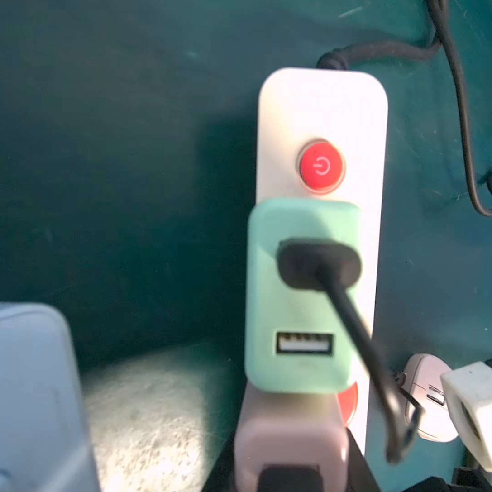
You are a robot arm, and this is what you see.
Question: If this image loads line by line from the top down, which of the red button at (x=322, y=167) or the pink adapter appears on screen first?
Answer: the red button

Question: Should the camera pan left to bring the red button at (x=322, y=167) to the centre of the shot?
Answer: no

